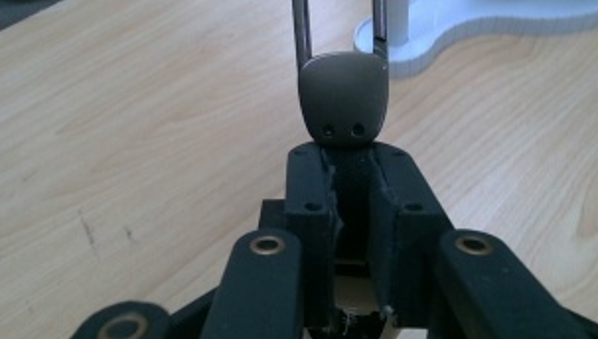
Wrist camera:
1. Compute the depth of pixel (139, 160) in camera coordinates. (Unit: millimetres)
~289 millimeters
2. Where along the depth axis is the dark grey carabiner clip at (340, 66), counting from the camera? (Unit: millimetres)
~110 millimeters
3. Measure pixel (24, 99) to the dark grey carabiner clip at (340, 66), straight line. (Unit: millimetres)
~332 millimeters
